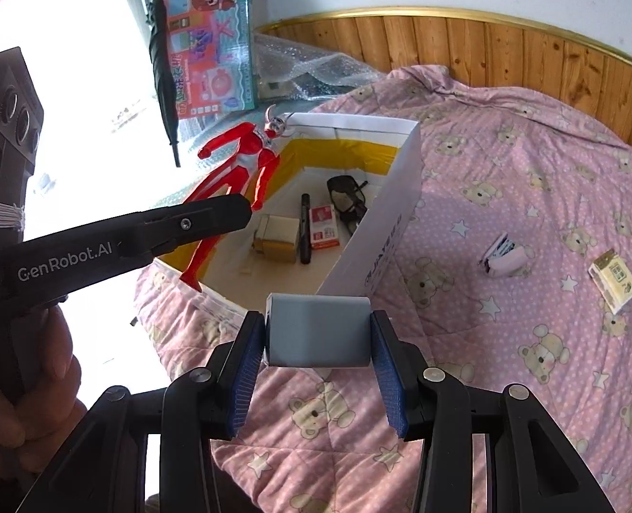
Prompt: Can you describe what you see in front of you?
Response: A gripper holds a grey block above a bed with a pink bear-print cover, where an open white box holds several small items and a few more lie on the bedding.

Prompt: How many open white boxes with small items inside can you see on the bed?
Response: Just one

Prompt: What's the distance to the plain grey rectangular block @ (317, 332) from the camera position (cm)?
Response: 11.4

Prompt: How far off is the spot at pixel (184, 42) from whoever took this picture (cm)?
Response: 67.3

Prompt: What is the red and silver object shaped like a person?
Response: A toy action figure

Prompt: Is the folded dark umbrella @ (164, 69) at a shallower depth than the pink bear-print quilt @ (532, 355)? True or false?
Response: false

